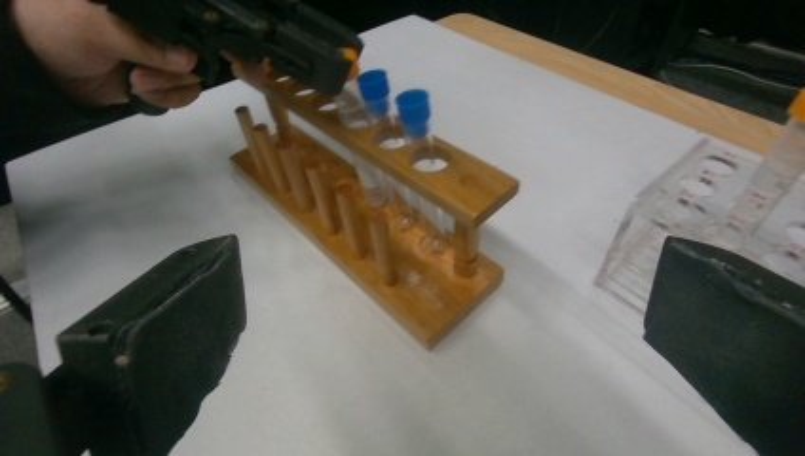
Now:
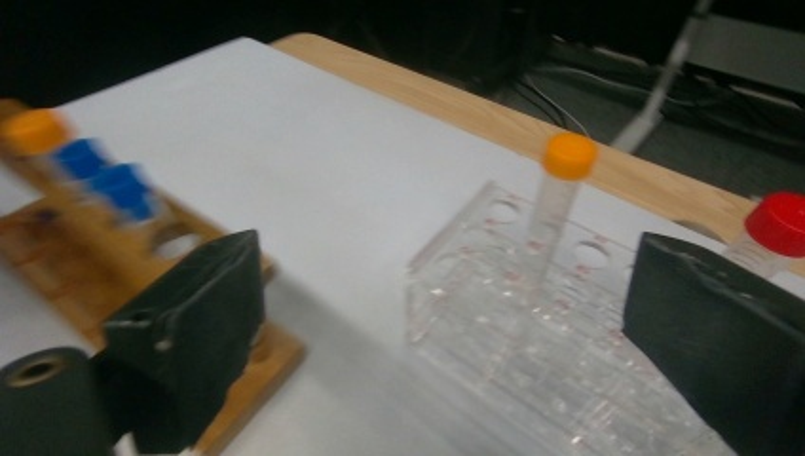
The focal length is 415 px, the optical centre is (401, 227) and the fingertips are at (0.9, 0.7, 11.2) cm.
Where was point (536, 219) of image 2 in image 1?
[766, 171]
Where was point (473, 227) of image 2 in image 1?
[690, 176]
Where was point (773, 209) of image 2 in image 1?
out of view
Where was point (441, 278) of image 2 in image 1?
[658, 217]
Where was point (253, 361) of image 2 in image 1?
[465, 276]
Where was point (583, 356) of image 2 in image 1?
out of view
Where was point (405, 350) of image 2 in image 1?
[592, 290]
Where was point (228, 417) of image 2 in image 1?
[448, 314]
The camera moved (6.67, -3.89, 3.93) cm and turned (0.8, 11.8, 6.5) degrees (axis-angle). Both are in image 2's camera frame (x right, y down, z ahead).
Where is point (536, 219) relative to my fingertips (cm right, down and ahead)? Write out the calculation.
Match in image 1: (766, 171)
Lens distortion: small
Without the rotation = (766, 171) rotated by (-0.8, -11.8, -6.5) degrees = (629, 153)
Shift in x = 629 - 536 = 93 px
Pixels from centre = 629 - 401 = 228 px
Depth = (focal length · move right - pixels from centre · move ahead) / shift = (415 · 6.67 - 228 · 3.93) / 93 = (2768.05 - 896.04) / 93 = 1872.01 / 93 = 20.1 cm
Right of the camera = (x - centre x) · depth / focal length = (536 - 401) · 20.1 / 415 = 6.5 cm
Down from the camera = (y - centre y) · depth / focal length = (219 - 227) · 20.1 / 415 = -0.4 cm
Offset = (right, down, depth) - fingertips = (6.5, -0.4, 20.1) - (0.9, 0.7, 11.2) = (5.6, -1.1, 8.9) cm
Between the fingers? no
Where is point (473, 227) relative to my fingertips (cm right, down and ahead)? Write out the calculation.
Match in image 1: (690, 176)
Lens distortion: small
Without the rotation = (690, 176) rotated by (-0.8, -11.8, -6.5) degrees = (571, 163)
Shift in x = 571 - 473 = 98 px
Pixels from centre = 571 - 401 = 170 px
Depth = (focal length · move right - pixels from centre · move ahead) / shift = (415 · 6.67 - 170 · 3.93) / 98 = (2768.05 - 668.1) / 98 = 2099.95 / 98 = 21.4 cm
Right of the camera = (x - centre x) · depth / focal length = (473 - 401) · 21.4 / 415 = 3.7 cm
Down from the camera = (y - centre y) · depth / focal length = (227 - 227) · 21.4 / 415 = 0.0 cm
Offset = (right, down, depth) - fingertips = (3.7, 0.0, 21.4) - (0.9, 0.7, 11.2) = (2.8, -0.7, 10.2) cm
Between the fingers? no
